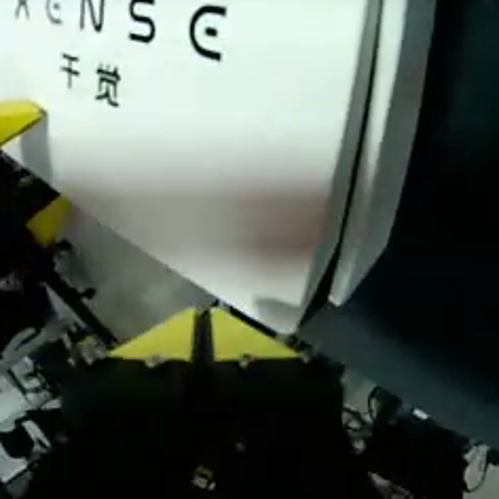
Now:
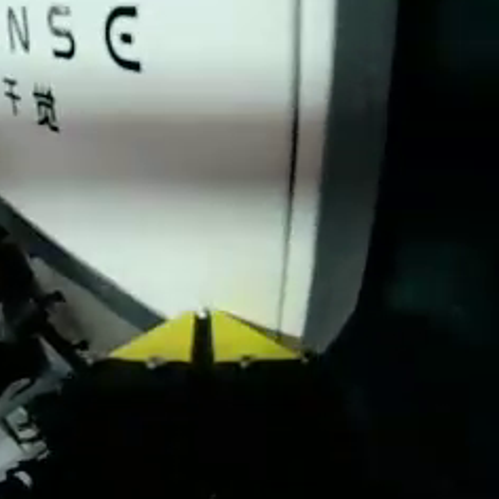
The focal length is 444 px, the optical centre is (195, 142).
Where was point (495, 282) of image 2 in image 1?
[494, 232]
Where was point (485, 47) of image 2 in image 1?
[496, 57]
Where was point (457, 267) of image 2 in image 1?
[466, 218]
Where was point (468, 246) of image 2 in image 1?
[474, 202]
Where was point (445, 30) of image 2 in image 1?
[467, 42]
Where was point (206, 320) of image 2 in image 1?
on the gripper
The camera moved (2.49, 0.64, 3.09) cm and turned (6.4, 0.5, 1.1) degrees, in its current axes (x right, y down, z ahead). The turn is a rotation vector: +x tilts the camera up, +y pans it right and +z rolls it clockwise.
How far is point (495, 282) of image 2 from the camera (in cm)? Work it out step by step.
In image 1: (494, 232)
Lens distortion: too large to triangulate
Estimated depth ~ 9.6 cm
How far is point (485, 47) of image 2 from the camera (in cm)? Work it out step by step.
In image 1: (496, 57)
Lens distortion: too large to triangulate
Estimated depth ~ 8.3 cm
